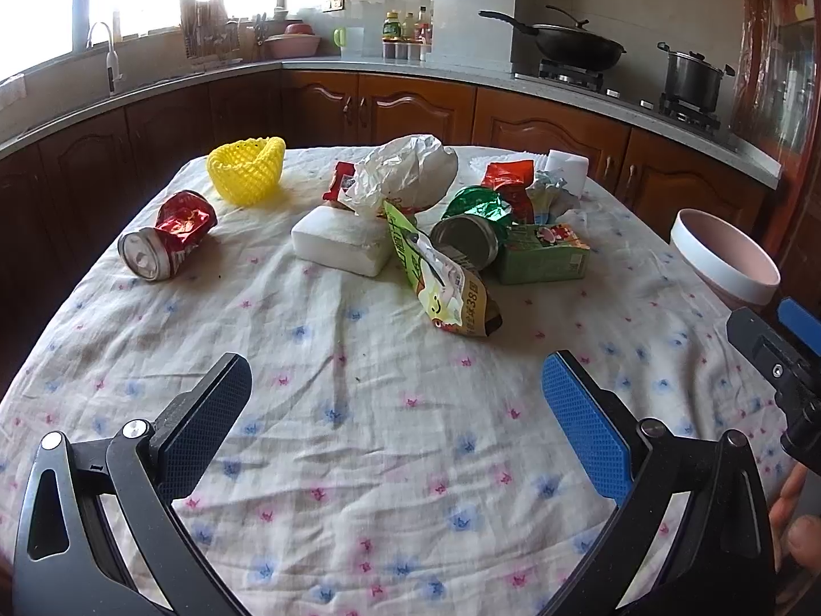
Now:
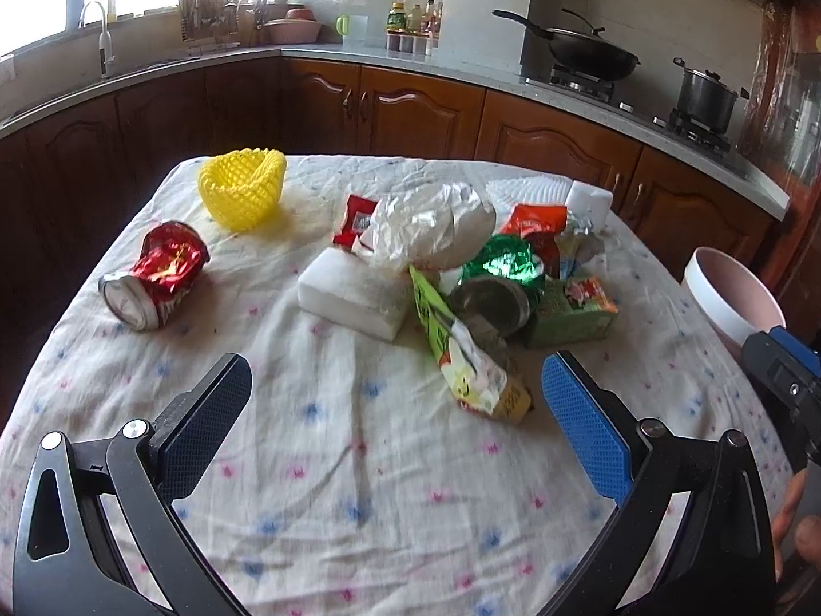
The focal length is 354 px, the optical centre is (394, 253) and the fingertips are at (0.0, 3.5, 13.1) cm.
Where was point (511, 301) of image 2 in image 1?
[479, 235]
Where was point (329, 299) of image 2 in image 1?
[318, 241]
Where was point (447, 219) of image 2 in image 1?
[412, 159]
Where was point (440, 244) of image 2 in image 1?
[407, 180]
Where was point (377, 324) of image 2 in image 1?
[361, 260]
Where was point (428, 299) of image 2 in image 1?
[399, 225]
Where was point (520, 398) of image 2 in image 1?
[479, 297]
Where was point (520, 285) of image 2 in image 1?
[488, 222]
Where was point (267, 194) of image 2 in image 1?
[268, 170]
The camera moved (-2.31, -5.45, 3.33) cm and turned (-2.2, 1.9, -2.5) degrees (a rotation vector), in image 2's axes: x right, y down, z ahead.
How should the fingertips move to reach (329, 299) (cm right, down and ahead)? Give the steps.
Same point in image 1: (318, 241)
Lens distortion: small
With the camera's turn undone = (318, 241) rotated by (2.2, -1.9, 2.5) degrees = (306, 224)
Parallax in y = 224 − 299 = -75 px
Pixels from centre = 224 − 253 = -29 px
Depth = (focal length × move down − pixels from centre × move ahead) ÷ parallax = (354 × (-5.45) − (-29) × 3.33) ÷ (-75) = (-1929.3 − (-96.57)) ÷ (-75) = -1832.73 ÷ (-75) = 24.4 cm
Right of the camera = (x − centre x) × depth ÷ focal length = (329 − 394) × 24.4 ÷ 354 = -4.5 cm
Down from the camera = (y − centre y) × depth ÷ focal length = (299 − 253) × 24.4 ÷ 354 = 3.2 cm
Offset = (right, down, depth) − fingertips = (-4.5, 3.2, 24.4) − (0.0, 3.5, 13.1) = (-4.5, -0.3, 11.3) cm
If I closed now, would that point be between the fingertips? no
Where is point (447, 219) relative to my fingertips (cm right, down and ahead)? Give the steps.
Same point in image 1: (412, 159)
Lens distortion: small
With the camera's turn undone = (412, 159) rotated by (2.2, -1.9, 2.5) degrees = (405, 145)
Parallax in y = 145 − 219 = -74 px
Pixels from centre = 145 − 253 = -108 px
Depth = (focal length × move down − pixels from centre × move ahead) ÷ parallax = (354 × (-5.45) − (-108) × 3.33) ÷ (-74) = (-1929.3 − (-359.64)) ÷ (-74) = -1569.66 ÷ (-74) = 21.2 cm
Right of the camera = (x − centre x) × depth ÷ focal length = (447 − 394) × 21.2 ÷ 354 = 3.2 cm
Down from the camera = (y − centre y) × depth ÷ focal length = (219 − 253) × 21.2 ÷ 354 = -2.0 cm
Offset = (right, down, depth) − fingertips = (3.2, -2.0, 21.2) − (0.0, 3.5, 13.1) = (3.2, -5.5, 8.1) cm
If I closed now, would that point be between the fingertips? no
